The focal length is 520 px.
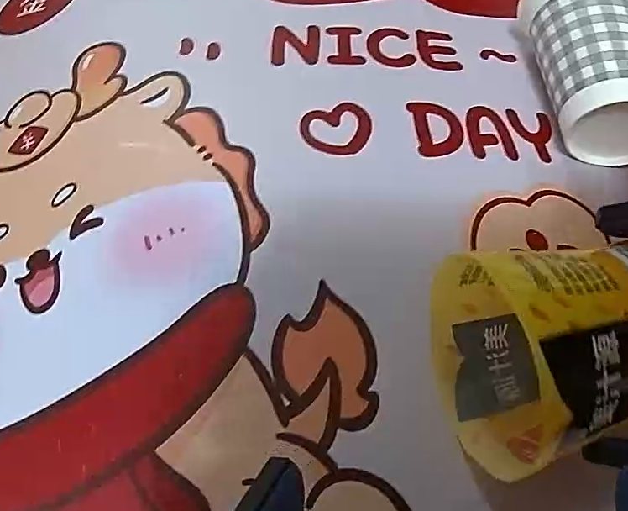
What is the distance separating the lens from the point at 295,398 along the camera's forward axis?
0.508ft

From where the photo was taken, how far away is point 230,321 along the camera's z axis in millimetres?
166

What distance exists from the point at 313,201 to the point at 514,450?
0.369 ft

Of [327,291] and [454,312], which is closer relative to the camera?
[454,312]

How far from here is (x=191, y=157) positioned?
0.198 metres

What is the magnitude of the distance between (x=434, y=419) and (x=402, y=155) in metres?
0.105

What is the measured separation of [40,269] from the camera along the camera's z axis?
0.173 m

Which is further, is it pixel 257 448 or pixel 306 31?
pixel 306 31

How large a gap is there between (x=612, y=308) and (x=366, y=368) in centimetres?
7.9

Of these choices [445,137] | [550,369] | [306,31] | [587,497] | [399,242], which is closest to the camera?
[550,369]

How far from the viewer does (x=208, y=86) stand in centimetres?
21.9

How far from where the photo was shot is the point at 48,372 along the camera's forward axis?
0.155 m

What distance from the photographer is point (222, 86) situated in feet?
0.718

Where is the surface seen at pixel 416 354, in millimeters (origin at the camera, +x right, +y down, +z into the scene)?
(33, 32, 164)

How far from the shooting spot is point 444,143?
0.210 meters

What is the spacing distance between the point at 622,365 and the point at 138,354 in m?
0.142

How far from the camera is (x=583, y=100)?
0.182 m

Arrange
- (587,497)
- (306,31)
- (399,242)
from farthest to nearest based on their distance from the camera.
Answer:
(306,31)
(399,242)
(587,497)

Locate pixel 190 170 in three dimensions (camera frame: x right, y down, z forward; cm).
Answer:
(-4.9, -3.3, 19.5)

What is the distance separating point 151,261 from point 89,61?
12.4cm

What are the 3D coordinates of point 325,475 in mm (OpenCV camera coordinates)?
(1, 64, 144)

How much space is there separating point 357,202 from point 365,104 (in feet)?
0.173

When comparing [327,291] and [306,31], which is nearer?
[327,291]
